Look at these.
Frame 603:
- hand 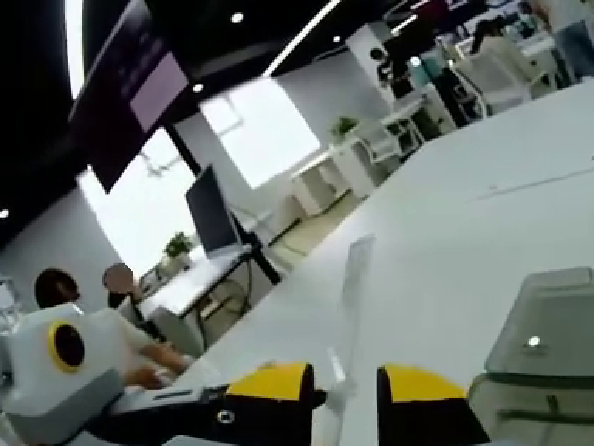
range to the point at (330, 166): 484.9 cm
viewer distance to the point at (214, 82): 518.0 cm
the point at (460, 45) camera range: 223.5 cm
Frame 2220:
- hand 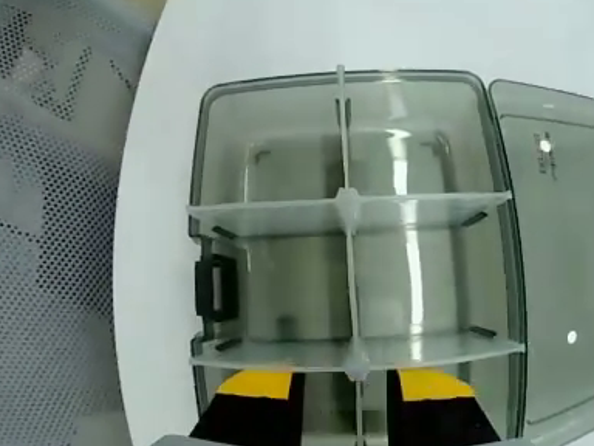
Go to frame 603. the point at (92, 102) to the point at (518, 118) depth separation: 18.1 cm
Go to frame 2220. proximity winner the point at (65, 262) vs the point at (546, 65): the point at (546, 65)
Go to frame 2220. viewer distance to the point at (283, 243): 15.5 cm
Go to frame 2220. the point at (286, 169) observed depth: 16.2 cm
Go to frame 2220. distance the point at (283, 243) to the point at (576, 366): 15.0 cm
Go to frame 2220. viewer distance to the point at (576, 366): 9.4 cm
